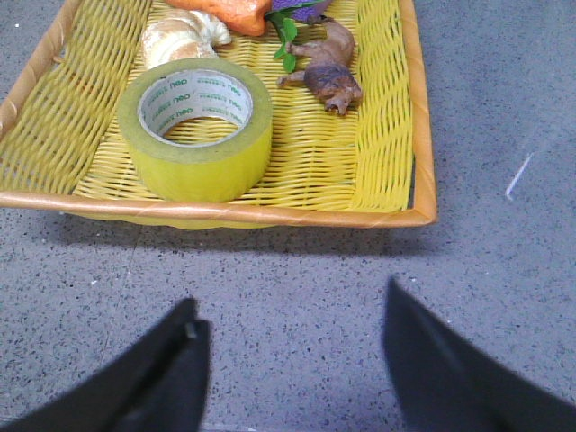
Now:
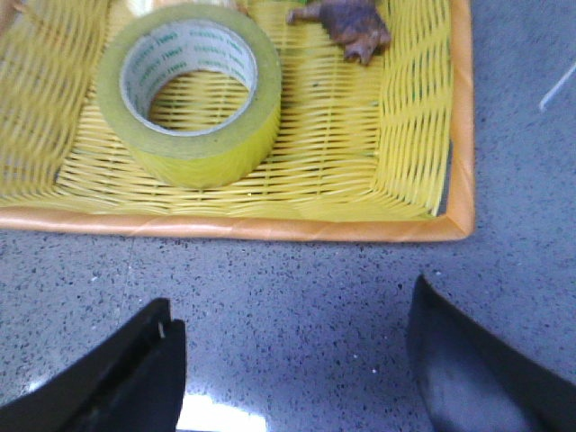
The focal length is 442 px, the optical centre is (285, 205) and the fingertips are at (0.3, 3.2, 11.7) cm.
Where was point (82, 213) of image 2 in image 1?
[96, 200]
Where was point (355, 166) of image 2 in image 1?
[335, 190]
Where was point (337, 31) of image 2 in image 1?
[318, 88]
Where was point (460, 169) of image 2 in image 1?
[422, 173]
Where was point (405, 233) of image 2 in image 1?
[378, 219]
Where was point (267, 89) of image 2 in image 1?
[260, 116]
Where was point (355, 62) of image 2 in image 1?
[334, 114]
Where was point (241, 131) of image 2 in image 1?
[238, 145]
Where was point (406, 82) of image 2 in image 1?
[376, 123]
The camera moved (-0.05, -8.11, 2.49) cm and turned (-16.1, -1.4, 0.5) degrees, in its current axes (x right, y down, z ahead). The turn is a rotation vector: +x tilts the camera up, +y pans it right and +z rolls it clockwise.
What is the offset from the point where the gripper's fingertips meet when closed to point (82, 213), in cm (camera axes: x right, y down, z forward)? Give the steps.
Match in image 1: (96, 200)
Lens distortion: small
Corrected for the turn = (96, 200) rotated by (16.1, 1.4, -0.5) degrees = (100, 74)
Shift in y = 74 - 213 = -139 px
Pixels from centre = 74 - 205 = -131 px
Depth = (focal length * move down - pixels from centre * move ahead) / shift = (442 * (-8.11) - (-131) * 2.49) / (-139) = (-3584.62 - (-326.19)) / (-139) = -3258.43 / (-139) = 23.4 cm
Right of the camera = (x - centre x) * depth / focal length = (82 - 285) * 23.4 / 442 = -10.7 cm
Down from the camera = (y - centre y) * depth / focal length = (213 - 205) * 23.4 / 442 = 0.4 cm
From the fingertips = (right, down, depth) - fingertips = (-10.7, 0.4, 23.4) - (0.3, 3.2, 11.7) = (-11.0, -2.8, 11.7) cm
Between the fingers? no
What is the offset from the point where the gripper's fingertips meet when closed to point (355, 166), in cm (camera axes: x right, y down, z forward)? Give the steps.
Match in image 1: (335, 190)
Lens distortion: small
Corrected for the turn = (335, 190) rotated by (16.1, 1.4, -0.5) degrees = (348, 60)
Shift in y = 60 - 166 = -106 px
Pixels from centre = 60 - 205 = -145 px
Depth = (focal length * move down - pixels from centre * move ahead) / shift = (442 * (-8.11) - (-145) * 2.49) / (-106) = (-3584.62 - (-361.05)) / (-106) = -3223.57 / (-106) = 30.4 cm
Right of the camera = (x - centre x) * depth / focal length = (355 - 285) * 30.4 / 442 = 4.8 cm
Down from the camera = (y - centre y) * depth / focal length = (166 - 205) * 30.4 / 442 = -2.7 cm
From the fingertips = (right, down, depth) - fingertips = (4.8, -2.7, 30.4) - (0.3, 3.2, 11.7) = (4.5, -5.9, 18.7) cm
Between the fingers? no
